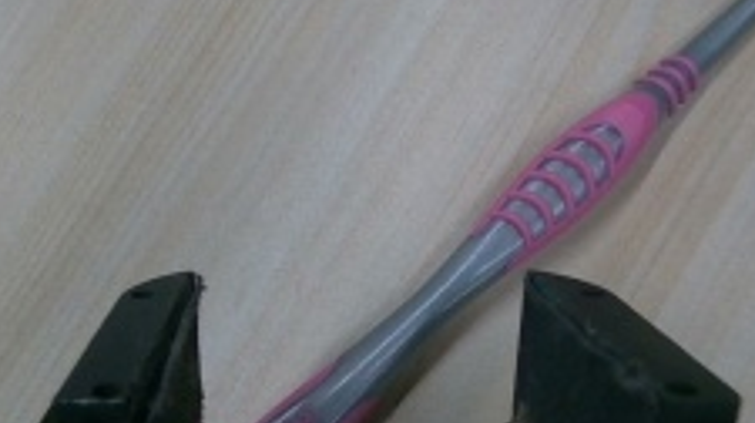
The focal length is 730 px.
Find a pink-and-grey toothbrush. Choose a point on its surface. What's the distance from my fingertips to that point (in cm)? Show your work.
Where the fingertips would meet: pixel (364, 324), depth ≈ 11.4 cm
Pink-and-grey toothbrush: pixel (464, 276), depth ≈ 13.4 cm
Forward = object depth − fingertip depth = 13.4 − 11.4 = 2.0 cm
Right of the fingertips ≈ 2.0 cm
Down from the fingertips ≈ -0.7 cm
Total distance = √(forward² + right² + down²) = √(2.0² + 2.0² + (-0.7)²) = 2.9 cm
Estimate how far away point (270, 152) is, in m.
0.152
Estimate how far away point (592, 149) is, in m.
0.133
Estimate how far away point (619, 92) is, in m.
0.140
